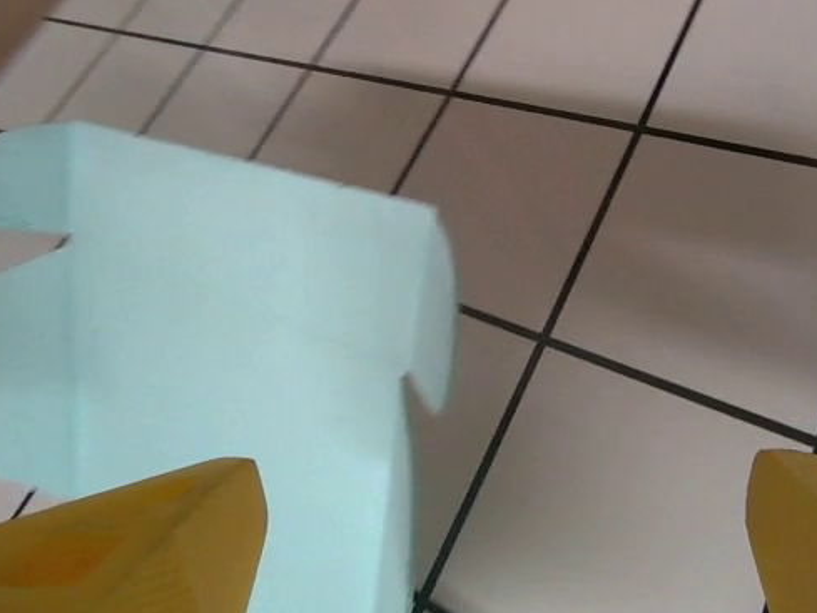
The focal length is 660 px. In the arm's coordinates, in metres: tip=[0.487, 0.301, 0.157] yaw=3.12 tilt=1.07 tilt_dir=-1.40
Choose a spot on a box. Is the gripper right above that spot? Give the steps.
Box: pixel (206, 289)
Where the gripper would land: (647, 584)
Gap right in the image ≈ -0.102 m
Gap up in the image ≈ 0.072 m
Image right, in the arm's axes = (cos(yaw), sin(yaw)) = (cos(3.12), sin(3.12)) = (-1.000, 0.022)
Image up, in the arm's axes = (-sin(yaw), cos(yaw)) = (-0.022, -1.000)
Move = gap right * image right + gap up * image up = -0.102 * (-1.000, 0.022) + 0.072 * (-0.022, -1.000) = (0.100, -0.074) m
Target = tip + move = (0.487, 0.301) + (0.100, -0.074) = (0.587, 0.227) m
Distance to move = sqrt(0.100^2 + (-0.074)^2) = 0.124 m
Lined up (within 0.02 m)? 0.124 >= 0.02, so no
